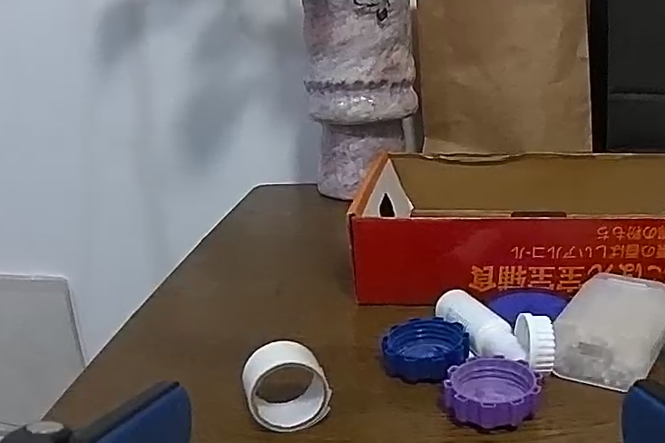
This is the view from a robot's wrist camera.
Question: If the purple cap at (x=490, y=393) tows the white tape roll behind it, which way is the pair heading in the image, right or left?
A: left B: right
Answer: B: right

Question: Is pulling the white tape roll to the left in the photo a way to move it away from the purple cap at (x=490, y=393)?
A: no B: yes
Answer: B: yes

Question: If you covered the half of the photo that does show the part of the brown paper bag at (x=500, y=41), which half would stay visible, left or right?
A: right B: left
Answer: B: left

